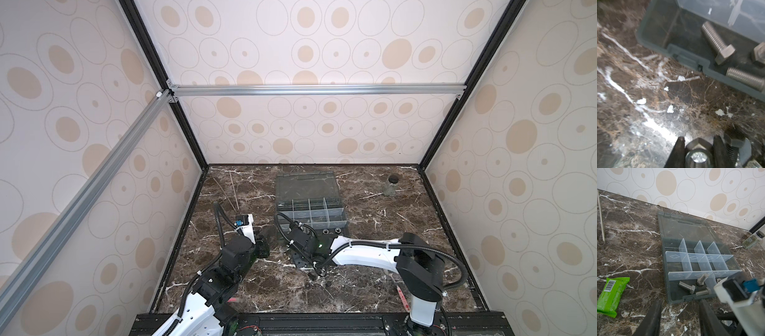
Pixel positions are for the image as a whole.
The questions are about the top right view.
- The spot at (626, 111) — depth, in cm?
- 16cm
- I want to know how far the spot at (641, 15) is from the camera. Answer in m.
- 0.16m
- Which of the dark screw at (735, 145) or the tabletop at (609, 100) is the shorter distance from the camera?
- The dark screw
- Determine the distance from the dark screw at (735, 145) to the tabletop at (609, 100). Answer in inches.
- 7in
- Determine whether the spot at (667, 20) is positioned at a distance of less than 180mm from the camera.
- Yep
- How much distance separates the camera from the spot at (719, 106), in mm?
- 138mm
